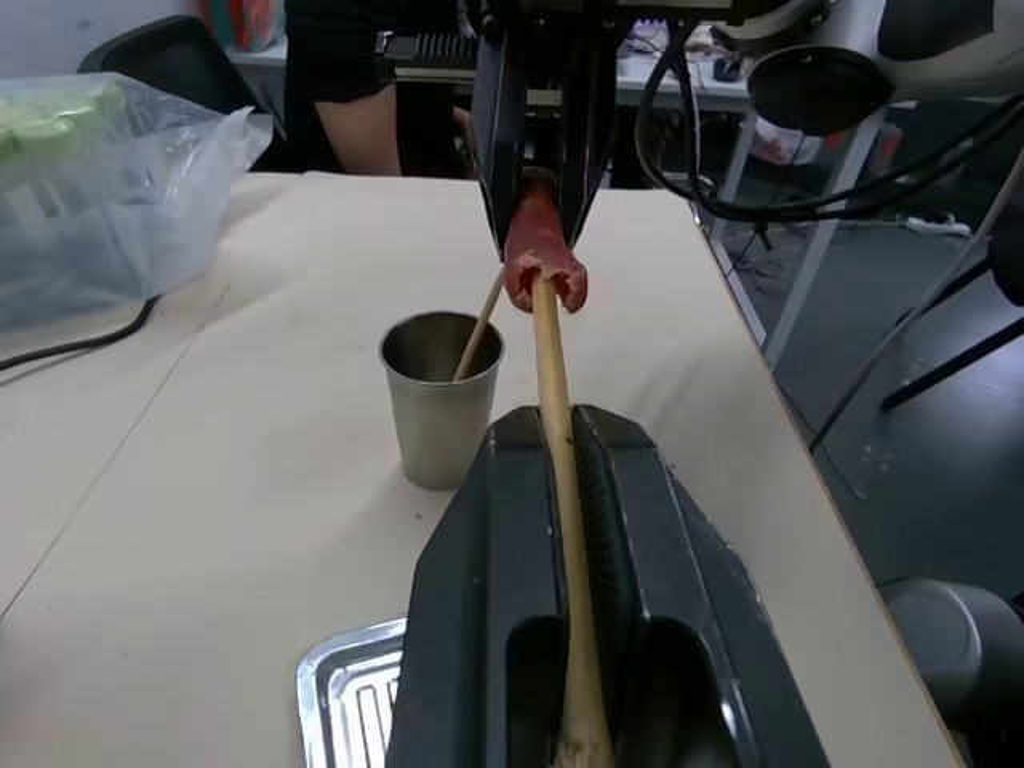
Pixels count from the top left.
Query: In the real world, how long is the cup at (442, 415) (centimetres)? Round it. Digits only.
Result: 9
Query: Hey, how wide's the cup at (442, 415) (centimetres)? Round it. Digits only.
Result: 5
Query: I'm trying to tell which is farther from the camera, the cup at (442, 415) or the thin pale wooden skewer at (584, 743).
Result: cup
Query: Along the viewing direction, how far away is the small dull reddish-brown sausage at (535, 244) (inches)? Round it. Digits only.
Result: 5
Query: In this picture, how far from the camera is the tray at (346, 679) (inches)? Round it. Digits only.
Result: 10
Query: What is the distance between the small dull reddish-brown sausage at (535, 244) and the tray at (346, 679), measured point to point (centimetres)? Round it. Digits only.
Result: 21
